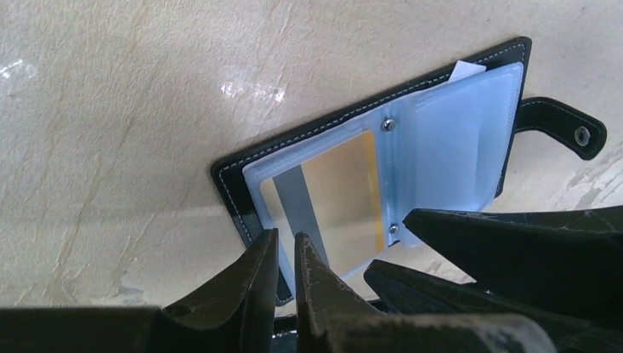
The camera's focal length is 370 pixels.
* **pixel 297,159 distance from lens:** 15.1 cm
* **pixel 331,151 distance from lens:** 15.7 cm
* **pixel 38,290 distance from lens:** 14.3 cm
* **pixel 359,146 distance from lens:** 16.3 cm
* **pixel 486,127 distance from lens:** 18.3 cm
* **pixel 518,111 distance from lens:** 20.0 cm
